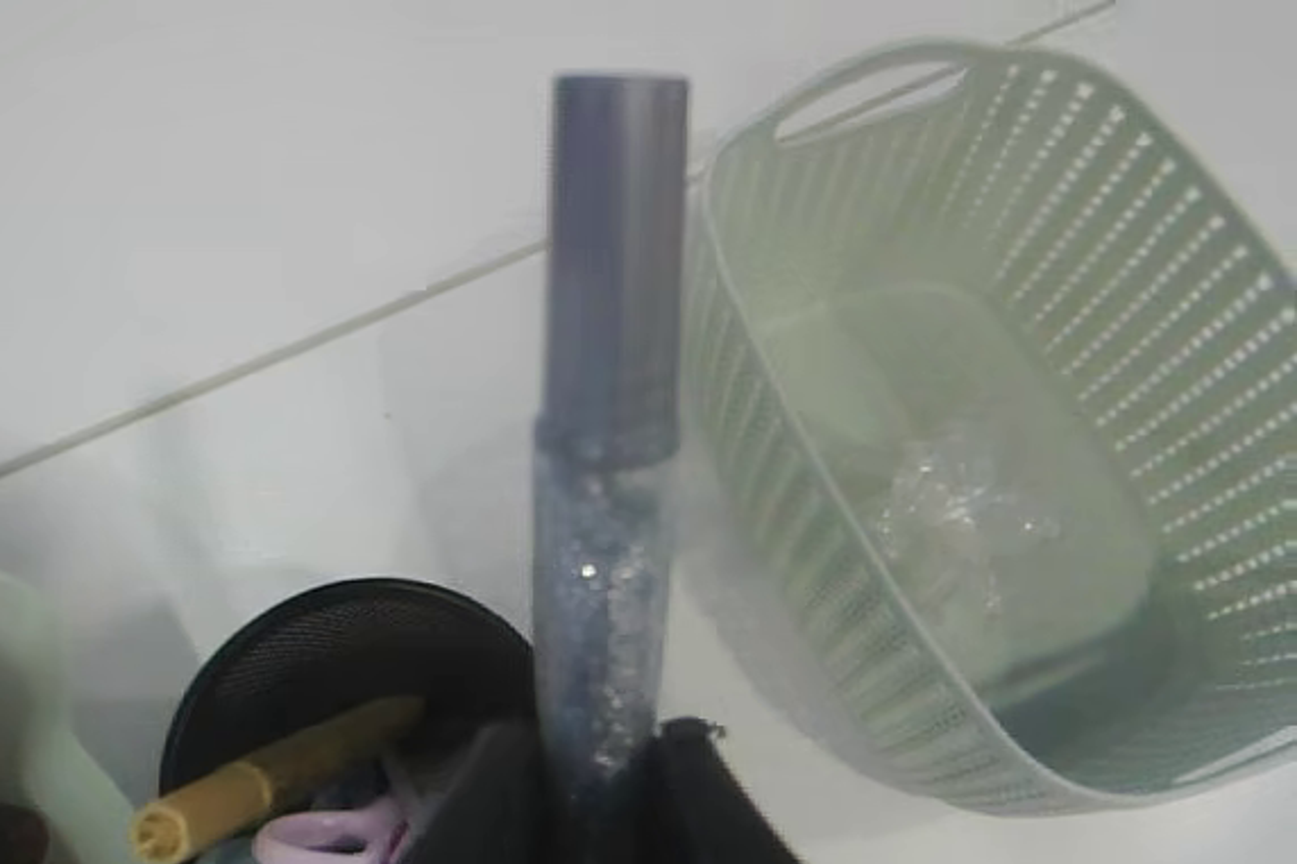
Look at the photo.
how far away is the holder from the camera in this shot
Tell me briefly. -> That's 9.4 inches.
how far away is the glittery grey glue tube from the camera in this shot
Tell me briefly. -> That's 3.8 inches.
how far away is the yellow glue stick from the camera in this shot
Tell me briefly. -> That's 8.9 inches.
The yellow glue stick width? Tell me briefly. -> About 0.5 inches.
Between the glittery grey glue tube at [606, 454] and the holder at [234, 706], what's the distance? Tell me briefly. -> Somewhere around 6.6 inches.
